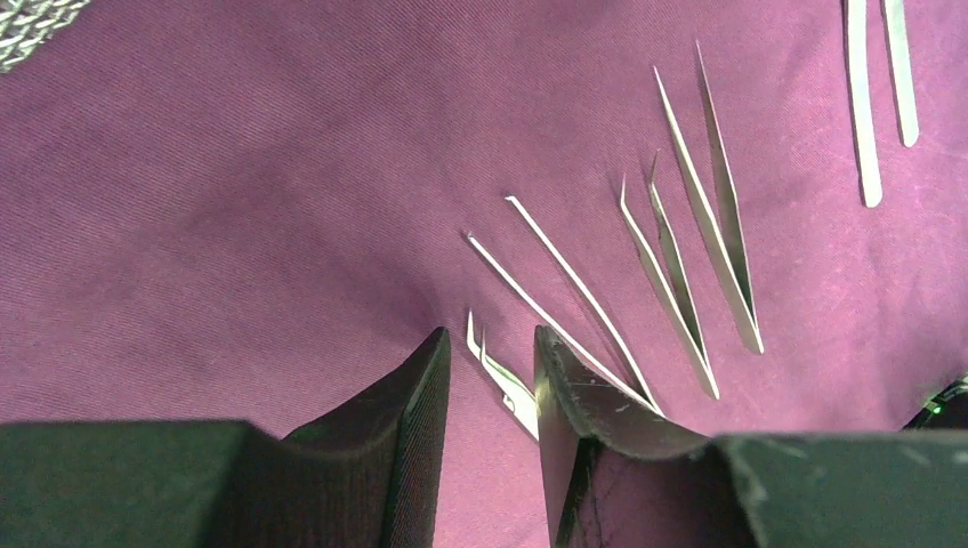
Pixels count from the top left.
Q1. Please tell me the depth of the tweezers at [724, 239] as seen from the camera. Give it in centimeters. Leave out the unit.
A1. 18.8

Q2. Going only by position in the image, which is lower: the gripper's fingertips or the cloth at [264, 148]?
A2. The gripper's fingertips.

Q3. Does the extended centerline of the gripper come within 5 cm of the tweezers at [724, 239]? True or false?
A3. False.

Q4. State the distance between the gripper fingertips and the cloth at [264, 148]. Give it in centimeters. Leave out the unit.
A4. 8.0

